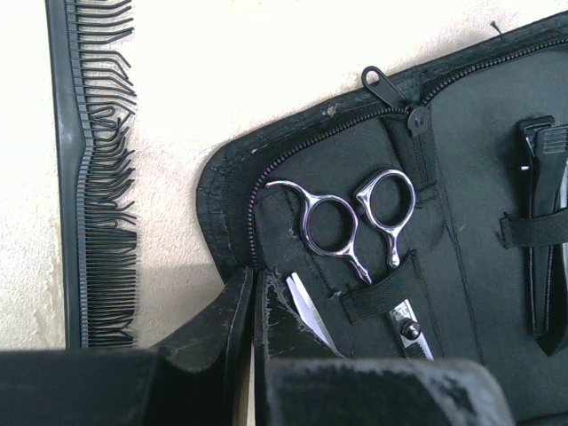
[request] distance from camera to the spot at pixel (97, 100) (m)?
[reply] 0.121 m
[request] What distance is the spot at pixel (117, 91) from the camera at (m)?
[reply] 0.124 m
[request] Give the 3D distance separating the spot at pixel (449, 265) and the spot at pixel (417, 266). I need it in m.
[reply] 0.018 m
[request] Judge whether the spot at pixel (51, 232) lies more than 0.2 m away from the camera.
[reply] nope
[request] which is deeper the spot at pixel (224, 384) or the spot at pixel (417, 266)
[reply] the spot at pixel (417, 266)
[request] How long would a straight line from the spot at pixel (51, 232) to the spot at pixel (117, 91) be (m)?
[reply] 0.051 m
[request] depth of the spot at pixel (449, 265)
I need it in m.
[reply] 0.179 m
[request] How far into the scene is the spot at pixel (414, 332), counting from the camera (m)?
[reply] 0.179 m
